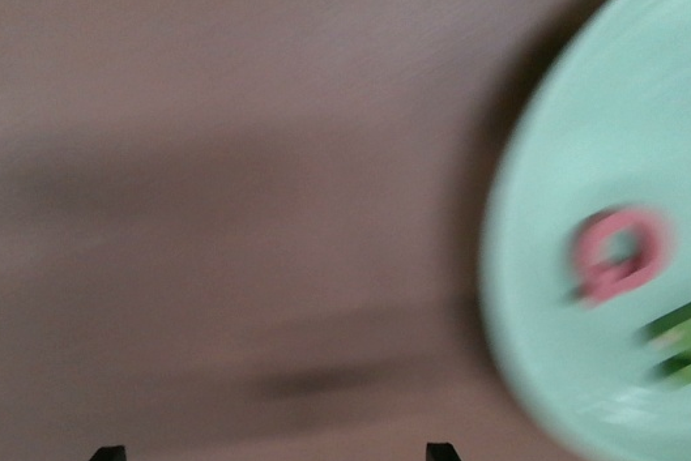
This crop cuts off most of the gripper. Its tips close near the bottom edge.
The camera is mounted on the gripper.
- fingertip-to-green letter at pixel x=689, y=337 distance: 6.6 inches.
- gripper move toward the pink round letter at pixel x=617, y=255: Right 4.9 inches / up 2.4 inches / forward 1.1 inches.
